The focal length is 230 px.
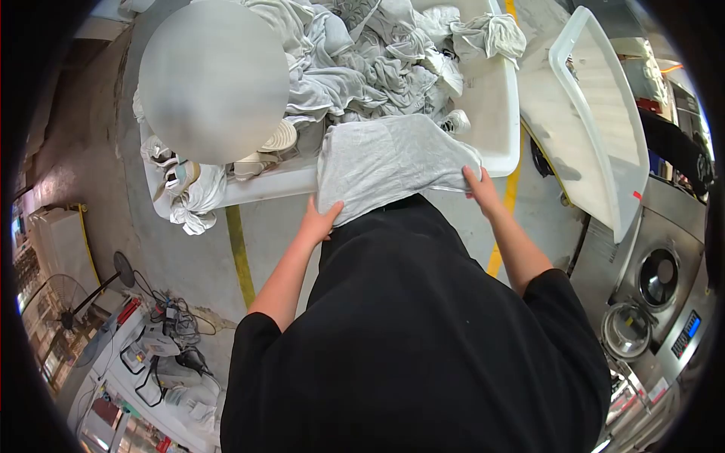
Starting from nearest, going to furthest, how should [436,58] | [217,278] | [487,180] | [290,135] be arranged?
[487,180]
[290,135]
[436,58]
[217,278]

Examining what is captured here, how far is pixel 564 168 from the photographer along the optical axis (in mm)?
1128

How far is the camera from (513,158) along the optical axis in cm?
64.2

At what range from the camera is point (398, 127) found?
565 mm

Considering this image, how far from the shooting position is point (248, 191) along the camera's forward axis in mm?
630

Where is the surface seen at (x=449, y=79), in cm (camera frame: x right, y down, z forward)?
(31.8, -62.4, 73.5)

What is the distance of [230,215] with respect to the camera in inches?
55.09

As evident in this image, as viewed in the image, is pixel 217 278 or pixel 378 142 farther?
pixel 217 278

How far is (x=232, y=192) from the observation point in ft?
2.014

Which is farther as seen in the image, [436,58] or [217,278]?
[217,278]

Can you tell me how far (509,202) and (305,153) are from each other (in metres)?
1.385

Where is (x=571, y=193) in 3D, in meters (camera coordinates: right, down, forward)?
(1.496, -0.314, 1.222)

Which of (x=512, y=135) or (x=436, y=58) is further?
(x=436, y=58)

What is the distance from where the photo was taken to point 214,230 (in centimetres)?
141.5

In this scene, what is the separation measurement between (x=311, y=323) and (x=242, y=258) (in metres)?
1.520

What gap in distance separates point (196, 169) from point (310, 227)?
0.382 m

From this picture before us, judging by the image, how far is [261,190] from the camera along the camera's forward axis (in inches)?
25.32

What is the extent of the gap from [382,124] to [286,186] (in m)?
0.336

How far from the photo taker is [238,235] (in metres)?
1.461

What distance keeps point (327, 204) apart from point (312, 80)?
1.254ft

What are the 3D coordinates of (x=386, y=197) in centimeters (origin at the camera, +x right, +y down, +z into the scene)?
(4.5, -10.3, 61.1)

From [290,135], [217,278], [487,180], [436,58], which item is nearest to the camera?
[487,180]

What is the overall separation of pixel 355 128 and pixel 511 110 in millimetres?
523
